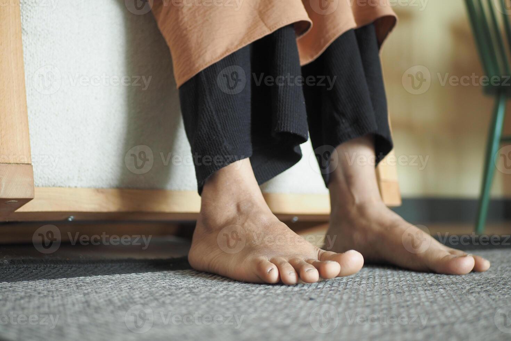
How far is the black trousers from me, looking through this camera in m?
Measured from the camera, the black trousers is 0.87 m away.
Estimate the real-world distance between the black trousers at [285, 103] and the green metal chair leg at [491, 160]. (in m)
The distance separating the black trousers at [285, 103] and the green metal chair leg at [491, 160] is roughly 1.03 m.
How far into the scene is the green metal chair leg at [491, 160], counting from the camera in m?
The camera sees the green metal chair leg at [491, 160] at a depth of 1.71 m.
